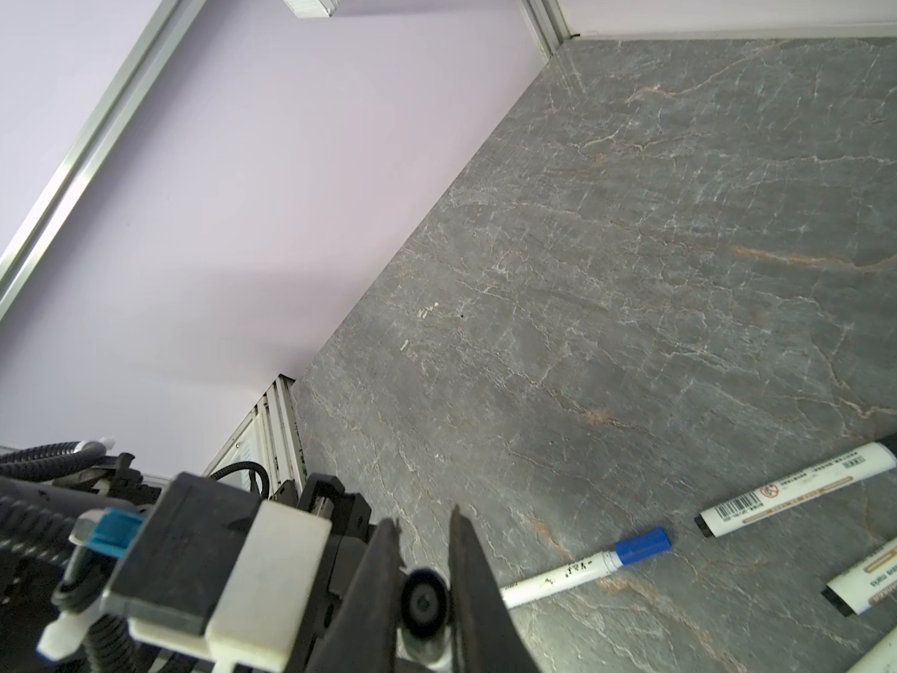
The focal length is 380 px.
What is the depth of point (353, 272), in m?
0.66
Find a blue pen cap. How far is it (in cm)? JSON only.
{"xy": [646, 545], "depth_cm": 25.7}
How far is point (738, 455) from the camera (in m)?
0.25
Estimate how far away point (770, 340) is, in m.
0.27
